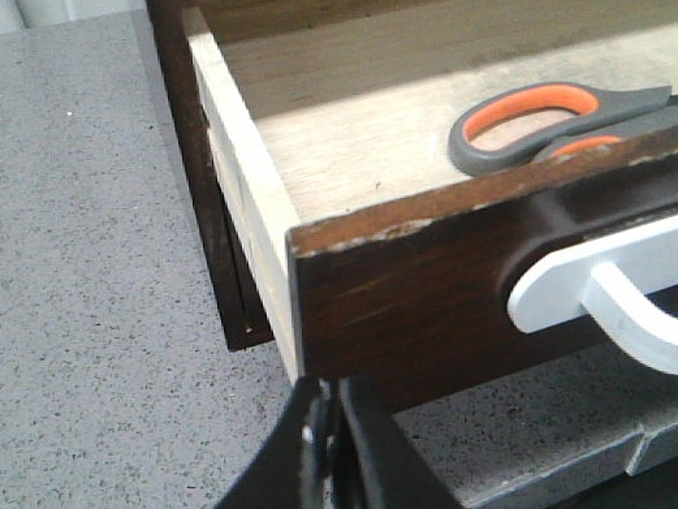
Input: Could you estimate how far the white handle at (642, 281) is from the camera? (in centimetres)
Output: 18.1
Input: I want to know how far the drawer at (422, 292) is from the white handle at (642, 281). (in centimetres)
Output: 6.7
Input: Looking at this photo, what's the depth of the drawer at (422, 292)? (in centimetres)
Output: 16.0
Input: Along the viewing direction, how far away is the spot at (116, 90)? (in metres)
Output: 0.570
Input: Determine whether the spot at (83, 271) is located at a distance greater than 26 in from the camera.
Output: no
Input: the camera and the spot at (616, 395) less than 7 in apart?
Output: no
